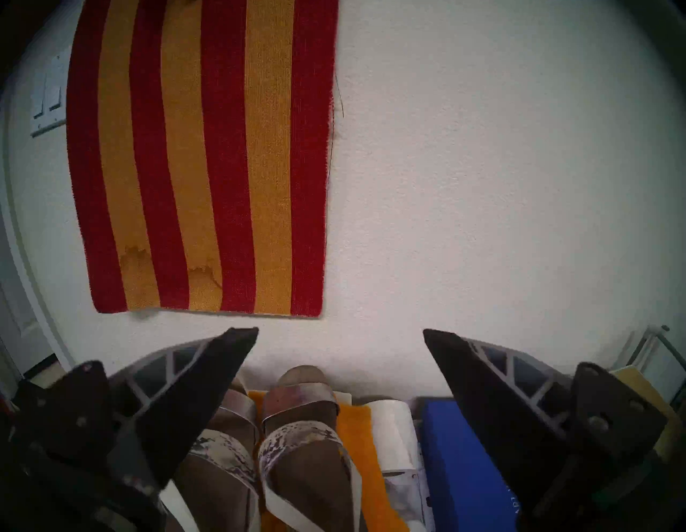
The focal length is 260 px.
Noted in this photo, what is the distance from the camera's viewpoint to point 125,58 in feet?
0.740

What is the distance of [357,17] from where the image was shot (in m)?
0.233

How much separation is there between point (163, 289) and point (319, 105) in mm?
325

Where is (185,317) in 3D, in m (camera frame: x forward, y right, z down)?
(0.395, -0.248, 0.084)

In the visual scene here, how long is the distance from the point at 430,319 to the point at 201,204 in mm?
365

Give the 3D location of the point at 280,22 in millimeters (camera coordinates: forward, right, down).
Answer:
(227, -62, -248)

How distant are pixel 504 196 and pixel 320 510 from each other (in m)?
0.390

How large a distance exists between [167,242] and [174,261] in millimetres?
28

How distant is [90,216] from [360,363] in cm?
46.3

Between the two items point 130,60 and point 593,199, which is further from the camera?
point 593,199

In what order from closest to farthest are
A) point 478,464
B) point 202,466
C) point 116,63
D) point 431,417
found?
point 202,466
point 116,63
point 478,464
point 431,417

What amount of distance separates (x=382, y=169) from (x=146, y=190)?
296mm

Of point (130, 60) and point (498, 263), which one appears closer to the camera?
point (130, 60)

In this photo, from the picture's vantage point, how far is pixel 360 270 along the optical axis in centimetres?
36.3

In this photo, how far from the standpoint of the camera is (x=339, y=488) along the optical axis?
0.191m

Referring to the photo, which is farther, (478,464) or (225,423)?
(478,464)

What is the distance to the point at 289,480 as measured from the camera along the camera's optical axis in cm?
19.0

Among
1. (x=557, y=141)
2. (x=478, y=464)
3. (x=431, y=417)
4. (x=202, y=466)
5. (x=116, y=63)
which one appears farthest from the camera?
(x=431, y=417)

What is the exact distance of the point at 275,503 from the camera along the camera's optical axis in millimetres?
179

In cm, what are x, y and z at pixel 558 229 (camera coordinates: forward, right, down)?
(33.9, 31.5, -5.0)

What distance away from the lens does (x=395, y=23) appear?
0.775 feet

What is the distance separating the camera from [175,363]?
0.073 m

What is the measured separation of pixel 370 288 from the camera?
1.233 feet
